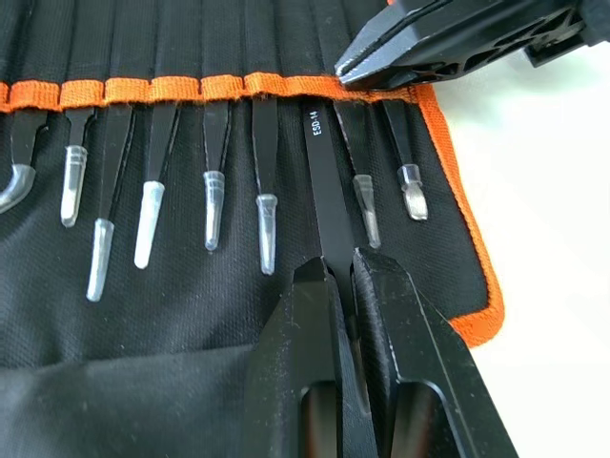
ok so the spot at (528, 441) and the spot at (440, 150), which one is further away from the camera in this shot
the spot at (440, 150)
Which of the spot at (181, 211) and the spot at (559, 90) is at the front, depth-wise?
the spot at (181, 211)
Under 70 millimeters from the camera, the tweezer at (325, 192)?
no
